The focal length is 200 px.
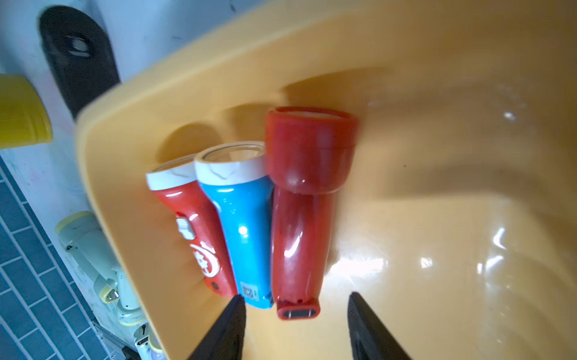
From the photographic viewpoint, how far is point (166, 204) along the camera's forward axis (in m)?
0.145

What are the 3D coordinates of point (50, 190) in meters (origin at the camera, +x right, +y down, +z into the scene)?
(-0.482, 0.007, 0.405)

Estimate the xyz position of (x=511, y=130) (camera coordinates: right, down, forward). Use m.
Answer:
(0.093, -0.022, 0.086)

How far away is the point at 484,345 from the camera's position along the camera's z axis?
11.8cm

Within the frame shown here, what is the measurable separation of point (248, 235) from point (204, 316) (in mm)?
127

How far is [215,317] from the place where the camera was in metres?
0.208

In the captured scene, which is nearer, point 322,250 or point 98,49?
point 322,250

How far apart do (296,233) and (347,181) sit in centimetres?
4.4

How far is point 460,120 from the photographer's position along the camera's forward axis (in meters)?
0.092

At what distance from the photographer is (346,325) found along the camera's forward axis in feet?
0.539

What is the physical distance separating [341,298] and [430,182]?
0.104m

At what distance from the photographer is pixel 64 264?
2.041ft

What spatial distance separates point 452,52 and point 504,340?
14.6 cm

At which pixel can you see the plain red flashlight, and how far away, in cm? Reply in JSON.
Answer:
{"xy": [299, 218], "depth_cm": 10.7}

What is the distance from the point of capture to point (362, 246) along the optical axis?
13.5 cm

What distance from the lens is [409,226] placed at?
11.7cm

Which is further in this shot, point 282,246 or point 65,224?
point 65,224
